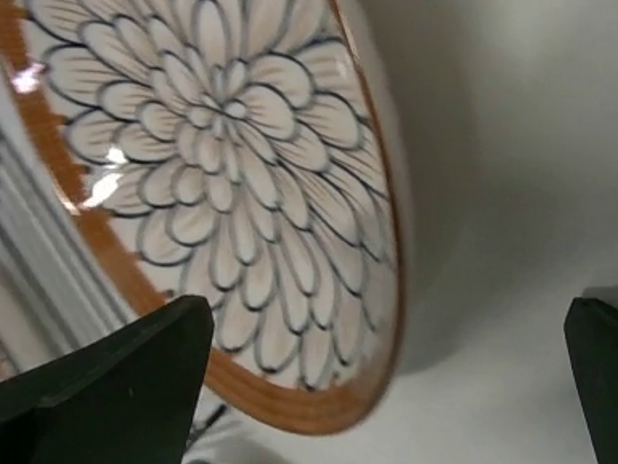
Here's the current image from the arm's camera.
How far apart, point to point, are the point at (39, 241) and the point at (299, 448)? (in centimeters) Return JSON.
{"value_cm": 26.2}
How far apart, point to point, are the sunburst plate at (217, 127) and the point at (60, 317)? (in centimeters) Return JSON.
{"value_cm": 35.1}
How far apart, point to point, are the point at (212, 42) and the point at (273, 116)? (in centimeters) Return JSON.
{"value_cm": 3.1}
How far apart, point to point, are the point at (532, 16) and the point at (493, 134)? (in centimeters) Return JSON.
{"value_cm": 2.8}
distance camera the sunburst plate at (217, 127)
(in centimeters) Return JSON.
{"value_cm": 22.1}
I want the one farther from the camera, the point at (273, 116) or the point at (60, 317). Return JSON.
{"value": "point at (60, 317)"}
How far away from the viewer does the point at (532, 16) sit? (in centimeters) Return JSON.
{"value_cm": 11.6}
